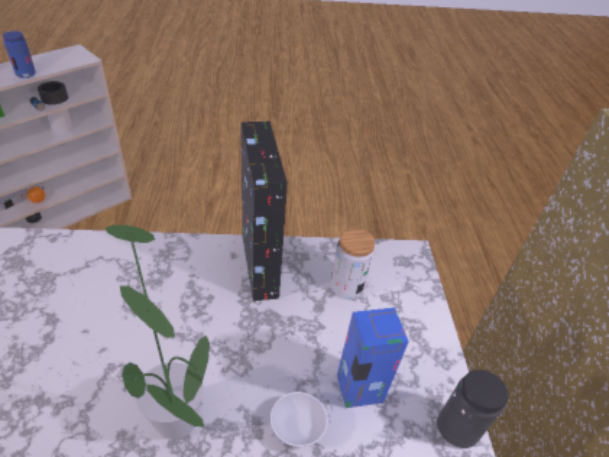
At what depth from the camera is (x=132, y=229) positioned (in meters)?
0.73

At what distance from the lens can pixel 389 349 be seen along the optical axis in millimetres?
722

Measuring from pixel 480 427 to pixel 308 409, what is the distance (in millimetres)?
276

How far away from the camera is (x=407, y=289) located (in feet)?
3.45

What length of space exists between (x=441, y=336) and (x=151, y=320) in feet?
2.07

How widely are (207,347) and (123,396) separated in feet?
1.05

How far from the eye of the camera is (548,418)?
1.06 metres

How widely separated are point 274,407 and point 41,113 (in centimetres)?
165.2

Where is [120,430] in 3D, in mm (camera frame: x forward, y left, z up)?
(765, 303, -333)

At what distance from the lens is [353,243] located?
3.085 feet

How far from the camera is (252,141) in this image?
886 mm

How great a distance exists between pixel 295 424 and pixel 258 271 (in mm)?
293

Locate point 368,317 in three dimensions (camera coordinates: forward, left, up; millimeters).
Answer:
(744, -98, -139)

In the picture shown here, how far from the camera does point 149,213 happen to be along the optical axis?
235.2cm

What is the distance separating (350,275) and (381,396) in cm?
24.5

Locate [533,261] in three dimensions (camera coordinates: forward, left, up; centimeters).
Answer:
(116.7, -54.0, -8.0)

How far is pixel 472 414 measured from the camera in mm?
722

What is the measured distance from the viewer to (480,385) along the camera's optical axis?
0.73 meters
